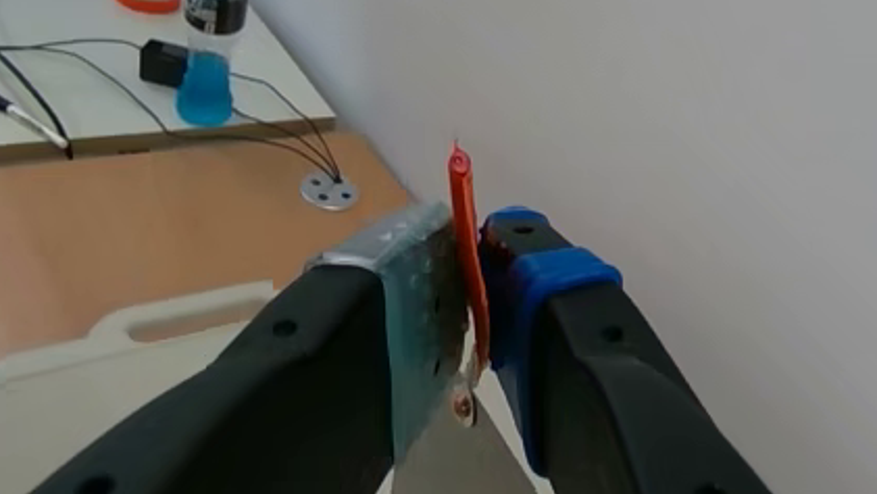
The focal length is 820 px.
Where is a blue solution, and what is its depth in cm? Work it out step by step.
Location: (203, 103)
Edges: (203, 53), (203, 126)
Size in pixels = 126 − 53 = 73 px
Real size ≈ 9.3 cm
Distance = focal length × real size ÷ size in pixels = 820 × 9.3 ÷ 73 = 104.5 cm
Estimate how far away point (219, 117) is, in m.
1.053
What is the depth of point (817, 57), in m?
0.633
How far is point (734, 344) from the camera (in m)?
0.740
